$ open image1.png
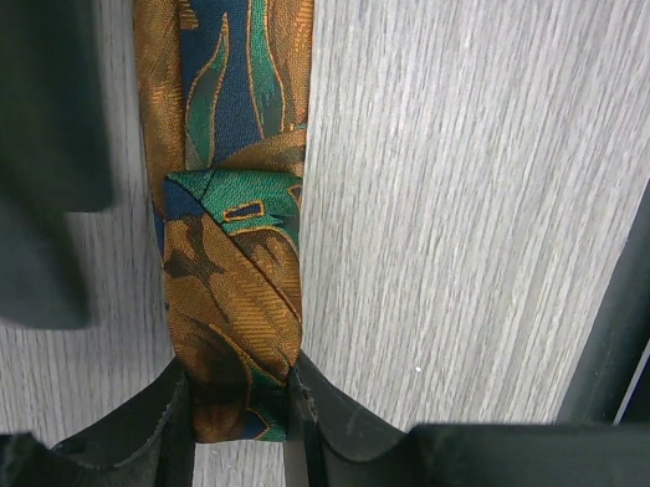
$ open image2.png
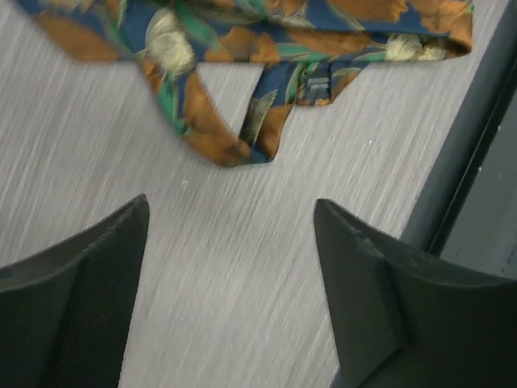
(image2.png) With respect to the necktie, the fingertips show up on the right side of the frame.
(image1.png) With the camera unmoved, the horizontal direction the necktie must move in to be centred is right.
